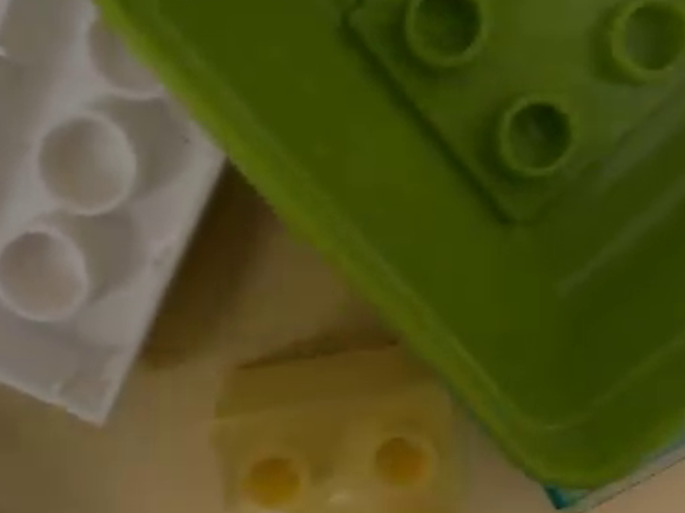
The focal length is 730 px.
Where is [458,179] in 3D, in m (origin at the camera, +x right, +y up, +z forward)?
(0.015, 0.010, 0.091)

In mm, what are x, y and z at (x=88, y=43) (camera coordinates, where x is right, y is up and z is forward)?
(-32, 27, 94)

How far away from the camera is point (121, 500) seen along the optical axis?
11.9 centimetres

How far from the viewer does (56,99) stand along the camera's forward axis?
96 mm

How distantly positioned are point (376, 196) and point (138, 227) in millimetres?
38

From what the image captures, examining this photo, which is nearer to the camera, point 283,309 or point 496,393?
point 496,393

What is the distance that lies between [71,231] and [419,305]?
5.2 cm

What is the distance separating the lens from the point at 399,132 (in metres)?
0.09

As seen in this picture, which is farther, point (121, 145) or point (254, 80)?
point (121, 145)

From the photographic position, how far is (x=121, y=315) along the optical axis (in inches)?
3.98

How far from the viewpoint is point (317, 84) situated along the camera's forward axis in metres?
0.08

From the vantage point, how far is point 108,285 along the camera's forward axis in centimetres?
10.1

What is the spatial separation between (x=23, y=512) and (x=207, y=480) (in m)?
0.03

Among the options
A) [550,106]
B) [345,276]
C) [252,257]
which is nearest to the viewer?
[345,276]

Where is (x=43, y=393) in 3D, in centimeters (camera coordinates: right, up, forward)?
(-4.2, -1.9, 10.1)

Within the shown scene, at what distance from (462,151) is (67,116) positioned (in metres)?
0.05

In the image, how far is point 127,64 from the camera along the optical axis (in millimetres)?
95

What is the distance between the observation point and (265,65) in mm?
75

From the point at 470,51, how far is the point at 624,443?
0.05 m

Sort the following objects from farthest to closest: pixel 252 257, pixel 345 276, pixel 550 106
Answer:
pixel 252 257 → pixel 550 106 → pixel 345 276

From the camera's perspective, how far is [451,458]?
0.315ft

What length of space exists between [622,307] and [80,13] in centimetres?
7.5
